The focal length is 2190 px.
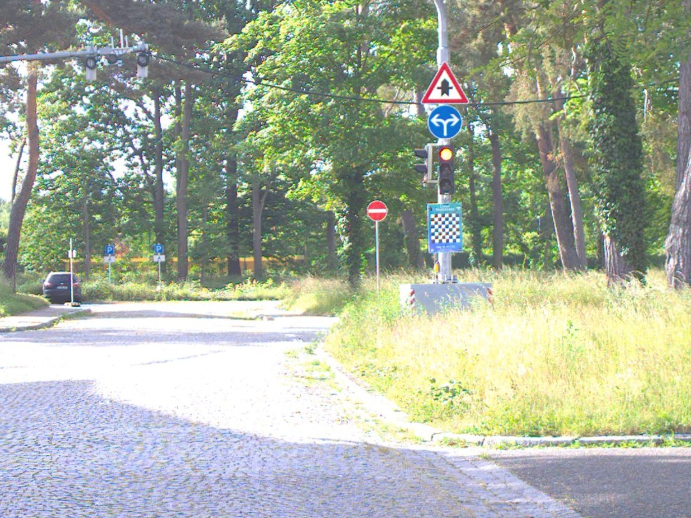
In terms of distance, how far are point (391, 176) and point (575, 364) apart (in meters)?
45.3

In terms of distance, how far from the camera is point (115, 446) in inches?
708

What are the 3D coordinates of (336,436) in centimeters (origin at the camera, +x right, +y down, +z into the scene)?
(-8, 155, 1930)

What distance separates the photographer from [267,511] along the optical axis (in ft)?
43.8

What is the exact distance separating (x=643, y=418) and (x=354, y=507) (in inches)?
230

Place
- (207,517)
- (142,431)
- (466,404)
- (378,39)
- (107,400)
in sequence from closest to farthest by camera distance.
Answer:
1. (207,517)
2. (142,431)
3. (466,404)
4. (107,400)
5. (378,39)

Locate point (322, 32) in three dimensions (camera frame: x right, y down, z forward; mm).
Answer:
(-685, -6656, 64883)

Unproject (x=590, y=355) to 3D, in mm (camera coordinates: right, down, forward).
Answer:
(2569, 1012, 23112)

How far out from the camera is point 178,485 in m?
14.7

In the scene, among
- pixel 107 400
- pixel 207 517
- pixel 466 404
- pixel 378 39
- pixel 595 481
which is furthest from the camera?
pixel 378 39

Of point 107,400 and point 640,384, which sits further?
point 107,400

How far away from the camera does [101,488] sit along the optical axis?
14.5m

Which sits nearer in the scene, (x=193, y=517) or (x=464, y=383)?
(x=193, y=517)

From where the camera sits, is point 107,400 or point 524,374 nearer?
point 524,374

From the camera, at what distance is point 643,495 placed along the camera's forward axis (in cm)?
1447

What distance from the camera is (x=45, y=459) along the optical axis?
16.7m

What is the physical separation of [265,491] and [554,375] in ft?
20.5

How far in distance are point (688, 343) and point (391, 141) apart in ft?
142

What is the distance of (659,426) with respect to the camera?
18874mm

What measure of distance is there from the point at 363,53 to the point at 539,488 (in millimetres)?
54120

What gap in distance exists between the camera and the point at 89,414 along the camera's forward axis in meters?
21.7

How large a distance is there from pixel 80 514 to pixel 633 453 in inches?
242

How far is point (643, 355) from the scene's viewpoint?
67.3 feet
